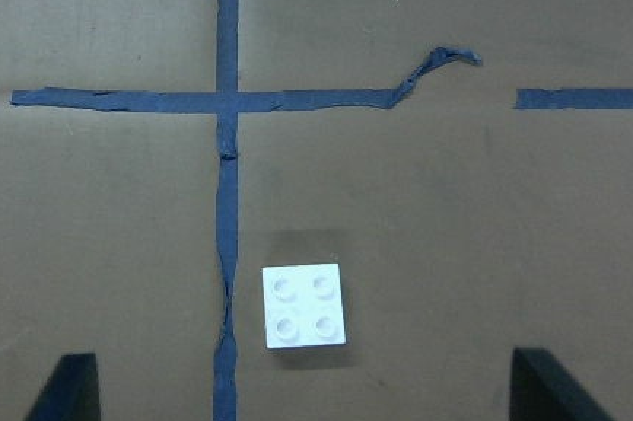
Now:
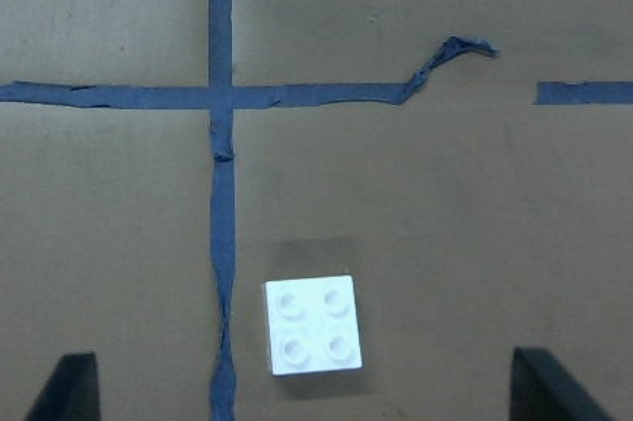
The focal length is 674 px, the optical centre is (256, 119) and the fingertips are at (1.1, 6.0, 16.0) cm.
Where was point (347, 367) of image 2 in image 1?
[332, 343]
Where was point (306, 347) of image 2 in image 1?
[296, 324]
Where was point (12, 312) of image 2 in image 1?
[44, 290]
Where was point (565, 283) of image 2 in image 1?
[535, 272]
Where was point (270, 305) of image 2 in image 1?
[266, 288]
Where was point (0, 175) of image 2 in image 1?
[33, 171]
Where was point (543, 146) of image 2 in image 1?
[520, 148]
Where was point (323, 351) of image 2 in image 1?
[311, 329]
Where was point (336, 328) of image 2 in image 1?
[323, 309]
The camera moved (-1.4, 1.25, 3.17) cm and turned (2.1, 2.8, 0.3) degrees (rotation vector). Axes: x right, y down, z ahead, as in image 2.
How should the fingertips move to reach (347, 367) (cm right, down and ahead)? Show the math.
In image 1: (332, 343)
Lens distortion: small
Without the rotation = (332, 343) rotated by (-2.1, -2.8, -0.3) degrees = (301, 369)
Shift in x = 301 - 347 = -46 px
Pixels from centre = 301 - 256 = 45 px
Depth = (focal length · move right - pixels from centre · move ahead) / shift = (674 · (-1.4) - 45 · 3.17) / (-46) = (-943.6 - 142.65) / (-46) = -1086.25 / (-46) = 23.6 cm
Right of the camera = (x - centre x) · depth / focal length = (347 - 256) · 23.6 / 674 = 3.2 cm
Down from the camera = (y - centre y) · depth / focal length = (367 - 119) · 23.6 / 674 = 8.7 cm
Offset = (right, down, depth) - fingertips = (3.2, 8.7, 23.6) - (1.1, 6.0, 16.0) = (2.1, 2.7, 7.6) cm
Is that point where the fingertips would close? no
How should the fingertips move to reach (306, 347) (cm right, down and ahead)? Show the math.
In image 1: (296, 324)
Lens distortion: small
Without the rotation = (296, 324) rotated by (-2.1, -2.8, -0.3) degrees = (264, 351)
Shift in x = 264 - 306 = -42 px
Pixels from centre = 264 - 256 = 8 px
Depth = (focal length · move right - pixels from centre · move ahead) / shift = (674 · (-1.4) - 8 · 3.17) / (-42) = (-943.6 - 25.36) / (-42) = -968.96 / (-42) = 23.1 cm
Right of the camera = (x - centre x) · depth / focal length = (306 - 256) · 23.1 / 674 = 1.7 cm
Down from the camera = (y - centre y) · depth / focal length = (347 - 119) · 23.1 / 674 = 7.8 cm
Offset = (right, down, depth) - fingertips = (1.7, 7.8, 23.1) - (1.1, 6.0, 16.0) = (0.6, 1.8, 7.1) cm
Is that point where the fingertips would close? no
